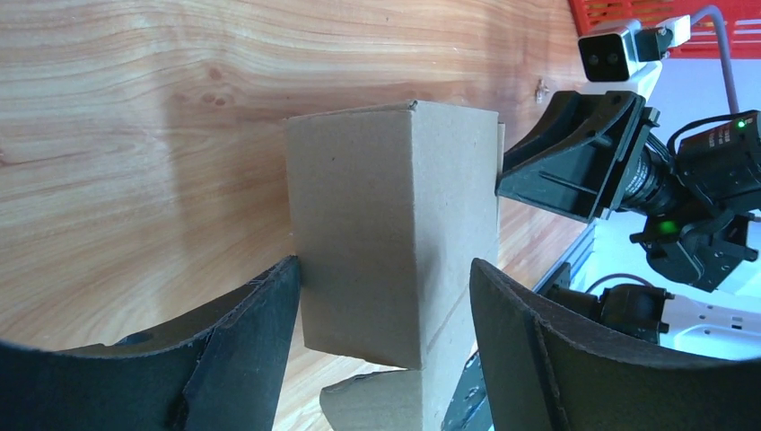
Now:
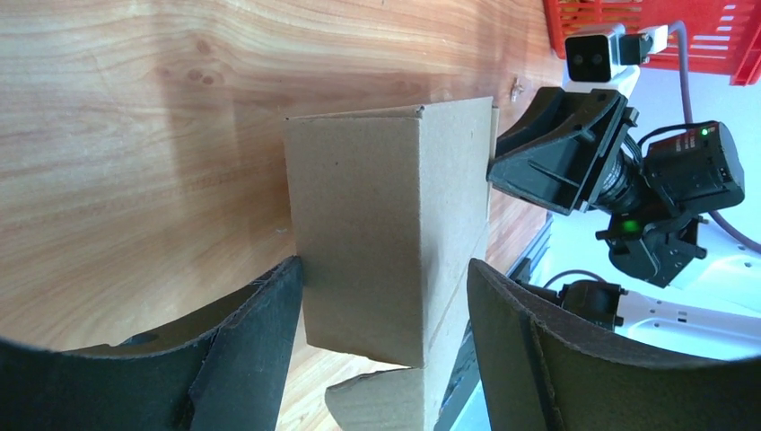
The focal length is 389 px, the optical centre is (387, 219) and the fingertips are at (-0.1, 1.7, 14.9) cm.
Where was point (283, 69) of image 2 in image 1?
[289, 88]
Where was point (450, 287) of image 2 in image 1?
[453, 293]
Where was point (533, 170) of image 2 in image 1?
[545, 180]
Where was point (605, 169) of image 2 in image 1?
[626, 173]
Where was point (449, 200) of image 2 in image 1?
[449, 202]
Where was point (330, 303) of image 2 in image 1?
[327, 303]
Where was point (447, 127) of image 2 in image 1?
[445, 129]
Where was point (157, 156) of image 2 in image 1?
[177, 170]
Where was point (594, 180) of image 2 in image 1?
[614, 185]
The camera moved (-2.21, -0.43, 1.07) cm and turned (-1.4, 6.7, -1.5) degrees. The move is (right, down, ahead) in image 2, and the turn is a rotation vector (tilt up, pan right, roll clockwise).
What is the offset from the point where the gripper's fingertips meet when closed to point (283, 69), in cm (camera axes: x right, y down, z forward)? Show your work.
In image 1: (289, 88)
Lens distortion: small
Corrected for the turn = (289, 88) rotated by (1.4, -6.7, 1.5) degrees = (242, 69)
Shift in x = 242 − 283 = -41 px
Pixels from centre = 242 − 387 = -145 px
Depth = (focal length × move right − pixels from centre × move ahead) ÷ shift = (389 × (-2.21) − (-145) × 1.07) ÷ (-41) = (-859.69 − (-155.15)) ÷ (-41) = -704.54 ÷ (-41) = 17.2 cm
Right of the camera = (x − centre x) × depth ÷ focal length = (283 − 387) × 17.2 ÷ 389 = -4.6 cm
Down from the camera = (y − centre y) × depth ÷ focal length = (69 − 219) × 17.2 ÷ 389 = -6.6 cm
From the fingertips = (right, down, depth) − fingertips = (-4.6, -6.6, 17.2) − (-0.1, 1.7, 14.9) = (-4.5, -8.3, 2.3) cm
If I closed now, would that point be between the fingertips? no
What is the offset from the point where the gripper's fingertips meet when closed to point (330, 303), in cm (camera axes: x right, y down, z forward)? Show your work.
In image 1: (327, 303)
Lens distortion: small
Corrected for the turn = (327, 303) rotated by (1.4, -6.7, 1.5) degrees = (278, 293)
Shift in x = 278 − 330 = -52 px
Pixels from centre = 278 − 387 = -109 px
Depth = (focal length × move right − pixels from centre × move ahead) ÷ shift = (389 × (-2.21) − (-109) × 1.07) ÷ (-52) = (-859.69 − (-116.63)) ÷ (-52) = -743.06 ÷ (-52) = 14.3 cm
Right of the camera = (x − centre x) × depth ÷ focal length = (330 − 387) × 14.3 ÷ 389 = -2.1 cm
Down from the camera = (y − centre y) × depth ÷ focal length = (303 − 219) × 14.3 ÷ 389 = 3.1 cm
From the fingertips = (right, down, depth) − fingertips = (-2.1, 3.1, 14.3) − (-0.1, 1.7, 14.9) = (-2.0, 1.4, -0.6) cm
If I closed now, would that point be between the fingertips? yes
